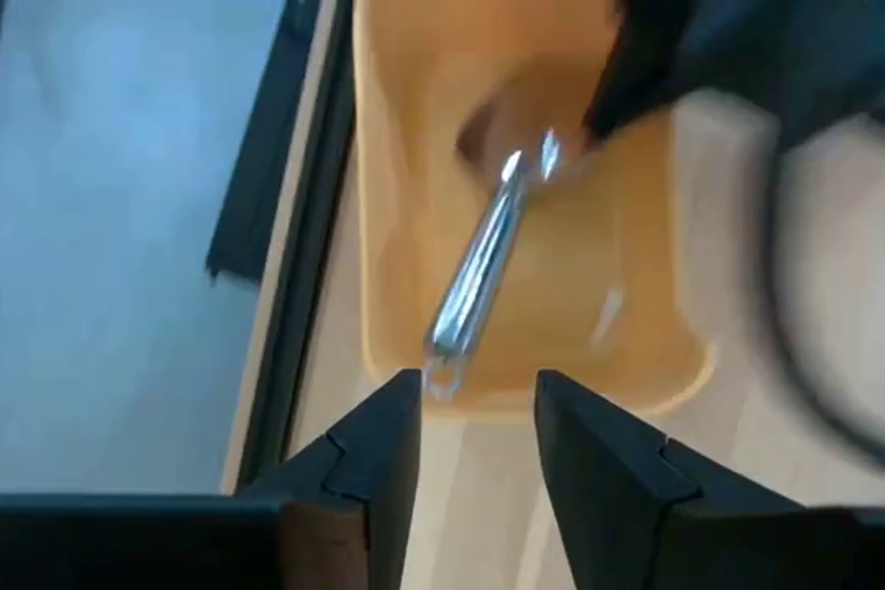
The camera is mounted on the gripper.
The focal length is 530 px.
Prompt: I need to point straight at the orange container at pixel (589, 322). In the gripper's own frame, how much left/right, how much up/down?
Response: right 7.7 centimetres, down 5.5 centimetres

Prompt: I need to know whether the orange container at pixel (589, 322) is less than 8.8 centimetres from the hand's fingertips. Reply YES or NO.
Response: NO

